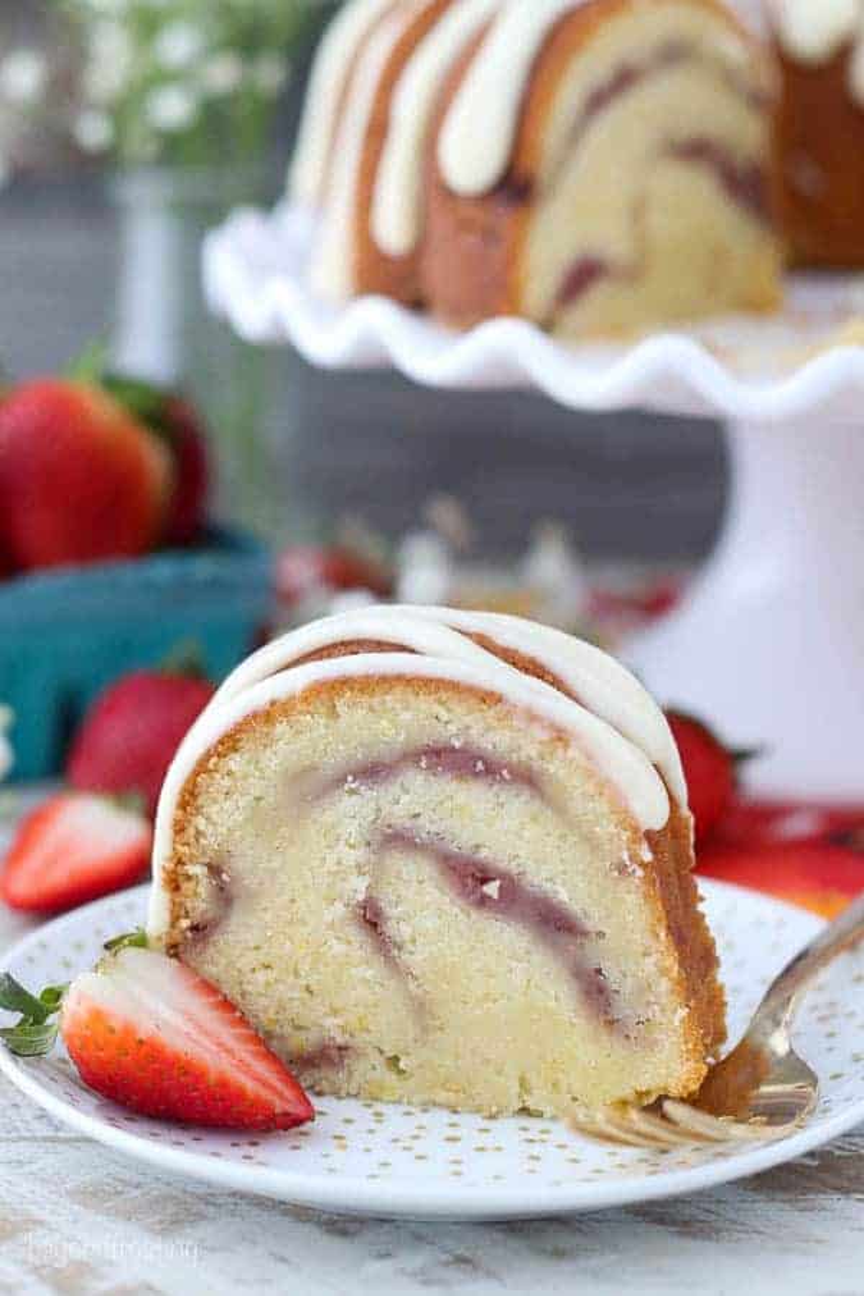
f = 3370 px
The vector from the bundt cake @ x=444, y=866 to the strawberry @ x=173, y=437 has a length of 29cm.
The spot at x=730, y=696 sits 83cm from the camera.
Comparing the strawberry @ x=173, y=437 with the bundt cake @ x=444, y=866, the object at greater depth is the strawberry.
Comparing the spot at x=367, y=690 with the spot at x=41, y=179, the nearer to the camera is the spot at x=367, y=690.
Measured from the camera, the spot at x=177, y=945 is 59cm away.
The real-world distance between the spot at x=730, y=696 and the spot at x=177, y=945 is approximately 26cm.
